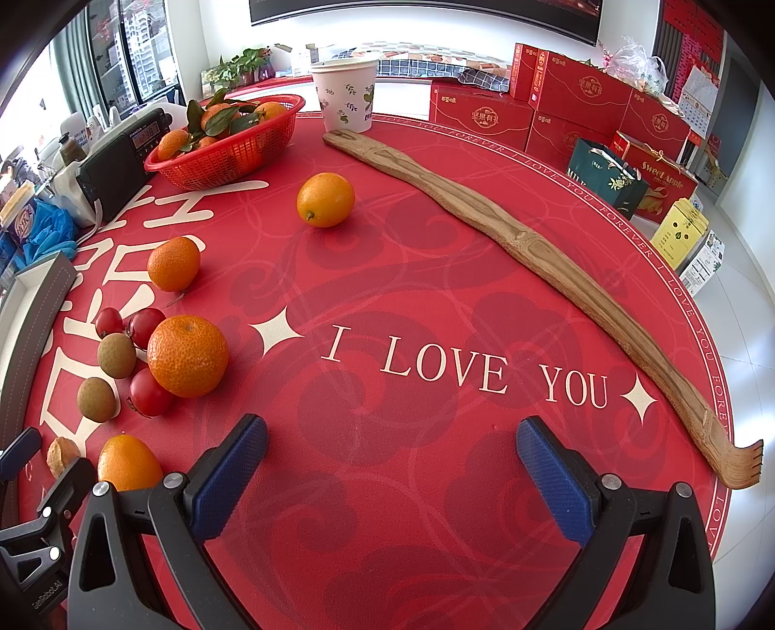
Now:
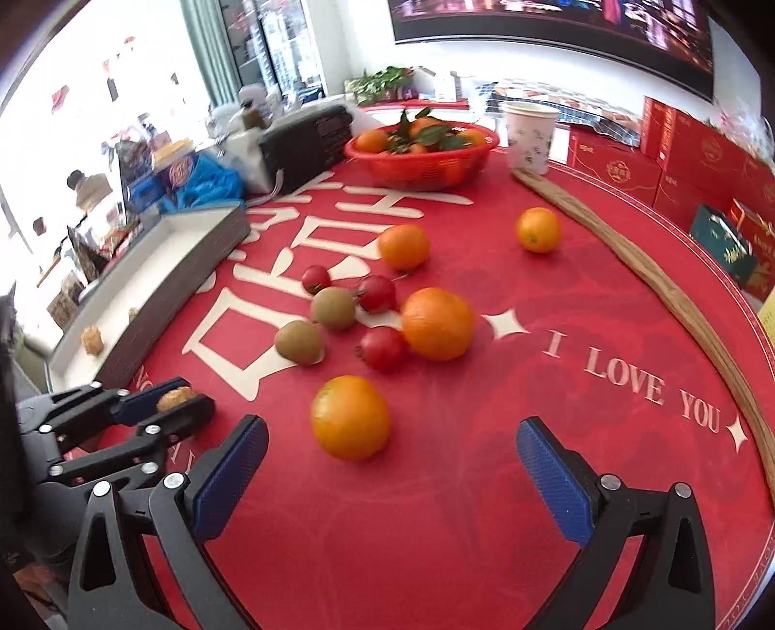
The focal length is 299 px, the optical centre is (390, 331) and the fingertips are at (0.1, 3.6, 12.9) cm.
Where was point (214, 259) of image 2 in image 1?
[49, 316]
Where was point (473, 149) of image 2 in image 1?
[262, 125]
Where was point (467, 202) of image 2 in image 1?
[264, 185]
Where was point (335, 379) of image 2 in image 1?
[109, 440]
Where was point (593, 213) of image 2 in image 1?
[415, 164]
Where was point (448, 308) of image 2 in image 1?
[181, 340]
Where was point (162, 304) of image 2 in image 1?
[17, 376]
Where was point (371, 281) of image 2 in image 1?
[138, 317]
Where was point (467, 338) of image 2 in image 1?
[217, 365]
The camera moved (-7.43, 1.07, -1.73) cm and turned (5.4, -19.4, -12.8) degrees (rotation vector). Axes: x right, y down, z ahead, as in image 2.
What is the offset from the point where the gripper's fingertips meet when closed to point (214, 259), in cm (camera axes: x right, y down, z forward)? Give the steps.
In image 1: (49, 316)
Lens distortion: too large to triangulate
Estimated depth ≈ 25.2 cm
Right of the camera ≈ -17.3 cm
Down from the camera ≈ -7.1 cm
From the fingertips = (right, down, depth) - fingertips = (-17.3, -7.1, 25.2) - (0.1, 3.6, 12.9) = (-17.4, -10.7, 12.3) cm
Between the fingers? no
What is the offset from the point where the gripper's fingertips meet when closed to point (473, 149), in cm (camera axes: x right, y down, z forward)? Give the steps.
In image 1: (262, 125)
Lens distortion: too large to triangulate
Estimated depth ≈ 22.6 cm
Right of the camera ≈ 7.5 cm
Down from the camera ≈ -16.4 cm
From the fingertips = (right, down, depth) - fingertips = (7.5, -16.4, 22.6) - (0.1, 3.6, 12.9) = (7.4, -20.0, 9.7) cm
Between the fingers? no
